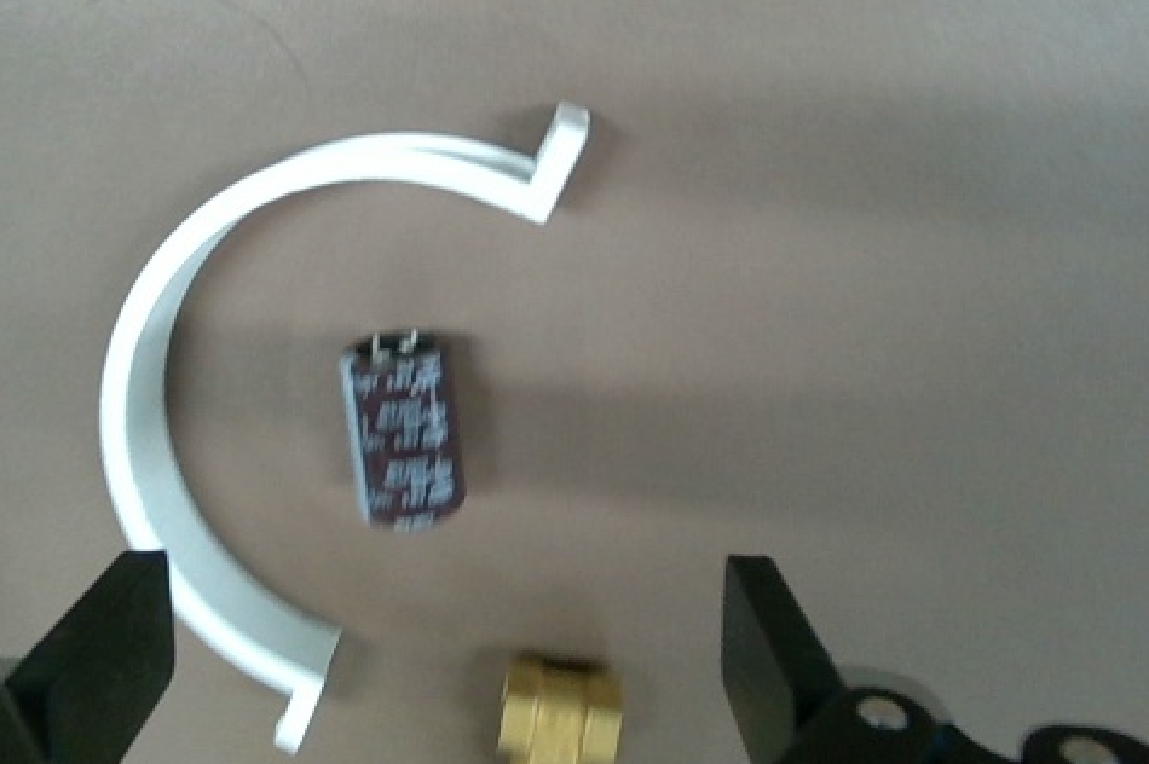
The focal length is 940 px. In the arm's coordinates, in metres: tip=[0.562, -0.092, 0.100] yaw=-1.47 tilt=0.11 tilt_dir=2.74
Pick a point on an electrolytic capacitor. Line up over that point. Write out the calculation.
Electrolytic capacitor: at (402, 431)
Spot straight below the gripper: (490, 399)
Offset right in the picture: about -0.021 m
Offset up in the picture: about 0.001 m
Picture right, in the arm's axes = (cos(yaw), sin(yaw)) = (cos(-1.47), sin(-1.47)) = (0.101, -0.995)
Picture up, in the arm's axes = (-sin(yaw), cos(yaw)) = (0.995, 0.101)
Move = offset right * picture right + offset up * picture up = -0.021 * (0.101, -0.995) + 0.001 * (0.995, 0.101) = (-0.001, 0.021) m
Goal = tip + move = (0.562, -0.092) + (-0.001, 0.021) = (0.561, -0.071) m
Distance to move = sqrt((-0.001)^2 + 0.021^2) = 0.021 m
Already lined up (within 0.02 m)? 0.021 >= 0.02, so no
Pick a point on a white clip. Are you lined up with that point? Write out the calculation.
White clip: at (141, 424)
Spot straight below the gripper: (490, 399)
Offset right in the picture: about -0.097 m
Offset up in the picture: about -0.002 m
Picture right, in the arm's axes = (cos(yaw), sin(yaw)) = (cos(-1.47), sin(-1.47)) = (0.101, -0.995)
Picture up, in the arm's axes = (-sin(yaw), cos(yaw)) = (0.995, 0.101)
Move = offset right * picture right + offset up * picture up = -0.097 * (0.101, -0.995) + (-0.002) * (0.995, 0.101) = (-0.012, 0.096) m
Goal = tip + move = (0.562, -0.092) + (-0.012, 0.096) = (0.550, 0.004) m
Distance to move = sqrt((-0.012)^2 + 0.096^2) = 0.097 m
Lined up (within 0.02 m)? 0.097 >= 0.02, so no
